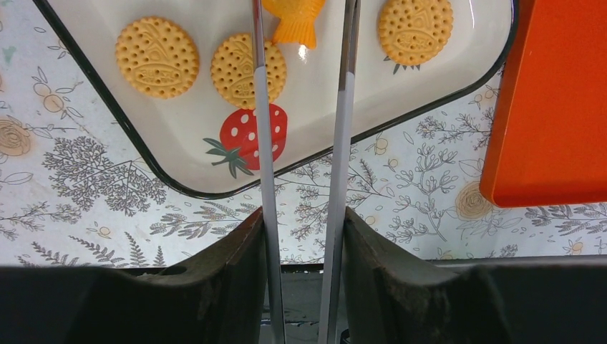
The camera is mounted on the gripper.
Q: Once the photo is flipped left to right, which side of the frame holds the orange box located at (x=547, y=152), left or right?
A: Left
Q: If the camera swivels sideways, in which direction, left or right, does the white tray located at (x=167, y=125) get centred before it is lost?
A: Left
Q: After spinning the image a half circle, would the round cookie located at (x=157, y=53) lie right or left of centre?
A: Right
